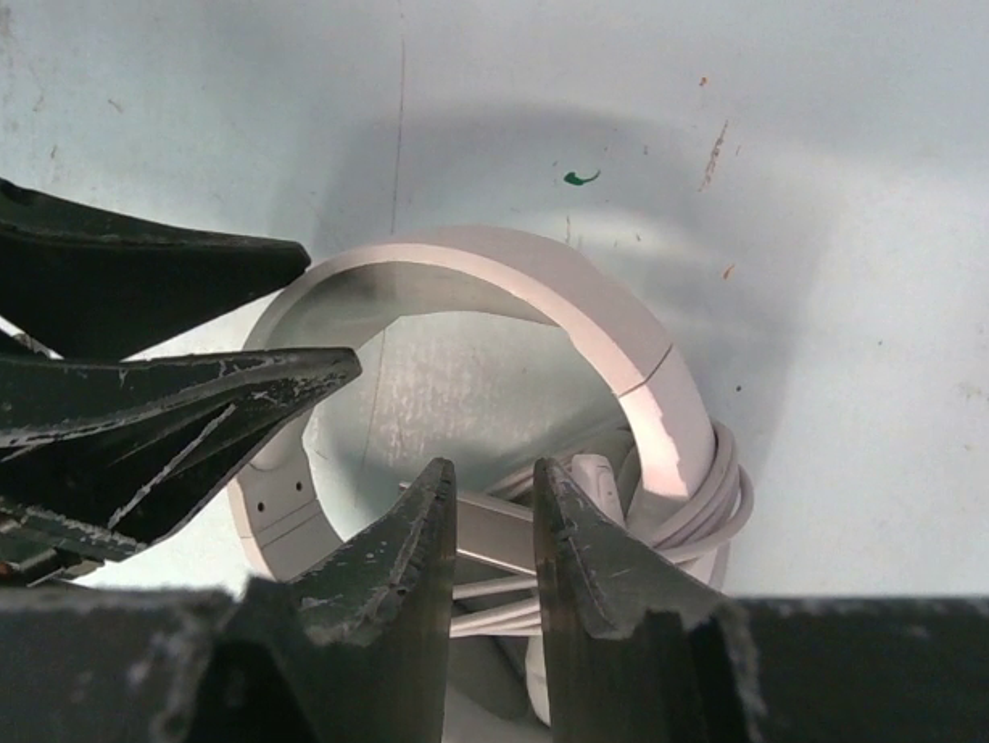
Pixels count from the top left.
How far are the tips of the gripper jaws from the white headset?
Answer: ~67 mm
